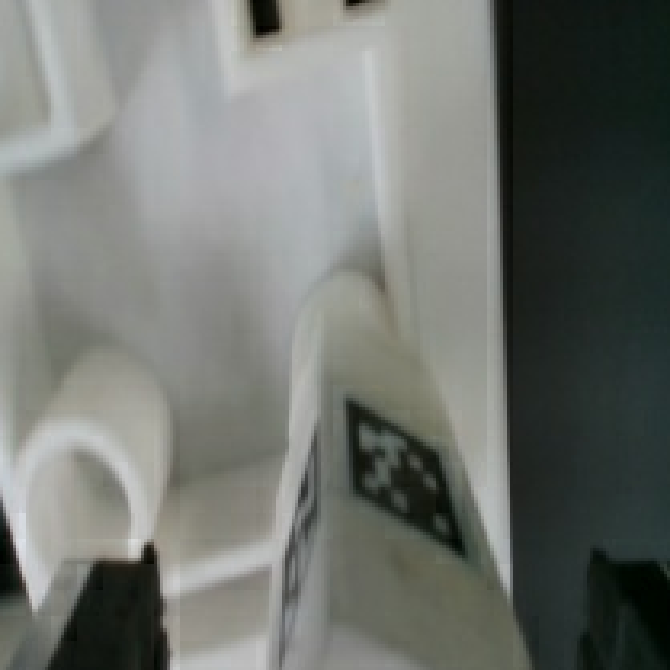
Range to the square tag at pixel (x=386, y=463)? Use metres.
Roughly 0.093m from the viewpoint.
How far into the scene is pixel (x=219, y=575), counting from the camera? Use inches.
Its depth is about 5.3in.
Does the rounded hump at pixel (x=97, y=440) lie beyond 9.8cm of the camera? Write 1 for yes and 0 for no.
1
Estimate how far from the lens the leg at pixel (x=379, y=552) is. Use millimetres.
76mm from the camera.
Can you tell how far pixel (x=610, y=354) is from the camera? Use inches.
6.2in, roughly.
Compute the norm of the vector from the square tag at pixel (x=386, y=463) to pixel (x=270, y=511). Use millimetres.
About 57mm.
